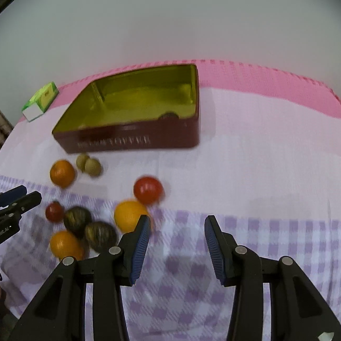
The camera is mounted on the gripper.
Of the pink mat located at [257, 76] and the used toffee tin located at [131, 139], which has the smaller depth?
the used toffee tin
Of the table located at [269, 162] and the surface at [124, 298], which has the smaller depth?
the surface at [124, 298]
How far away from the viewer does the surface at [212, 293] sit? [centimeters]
about 11.7 cm
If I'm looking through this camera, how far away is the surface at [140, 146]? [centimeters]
about 20.7 cm
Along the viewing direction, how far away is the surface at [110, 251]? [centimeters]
about 7.5 cm
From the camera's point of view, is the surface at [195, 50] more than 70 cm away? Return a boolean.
false
